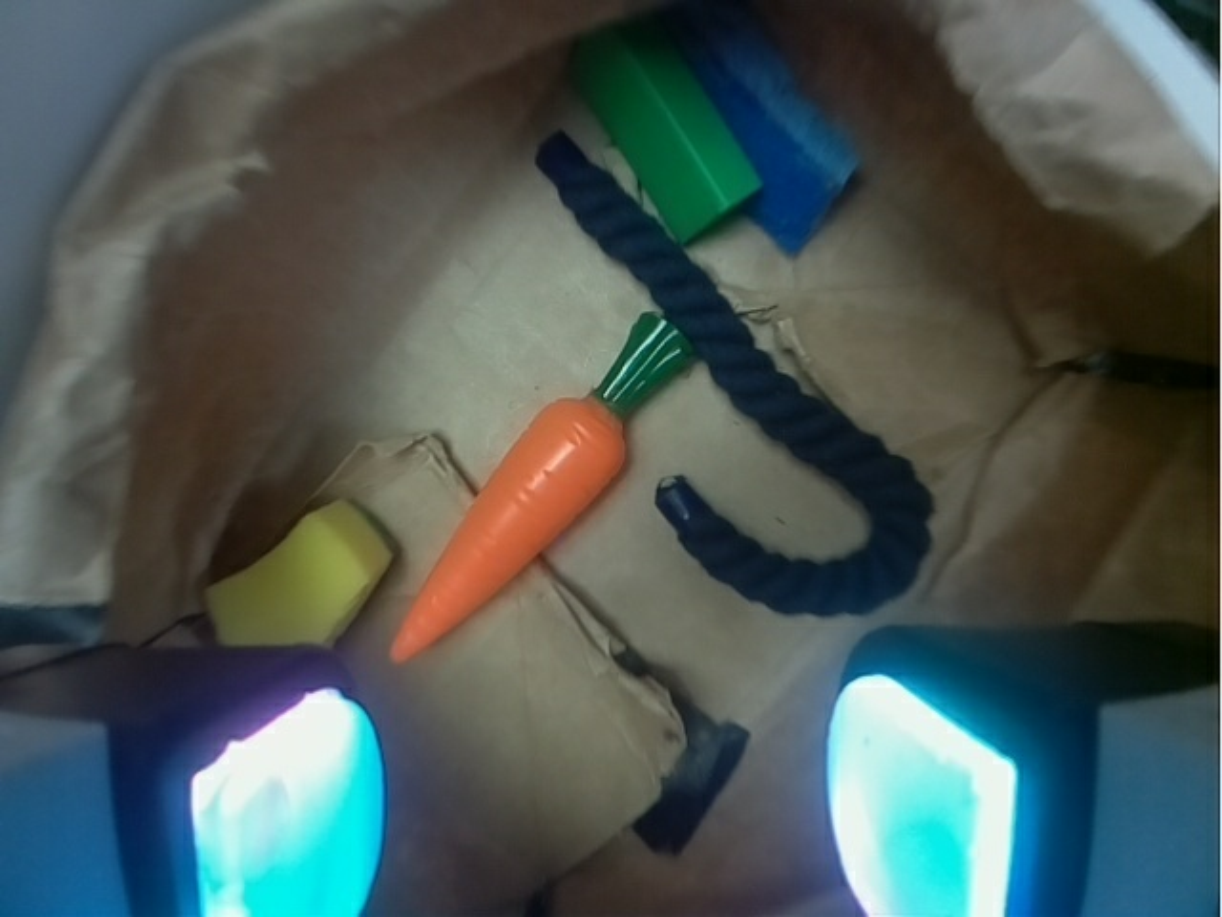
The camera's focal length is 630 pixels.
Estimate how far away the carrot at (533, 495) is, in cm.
18.3
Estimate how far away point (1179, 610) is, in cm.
11.2
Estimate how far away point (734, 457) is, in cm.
19.7
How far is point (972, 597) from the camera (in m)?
0.178
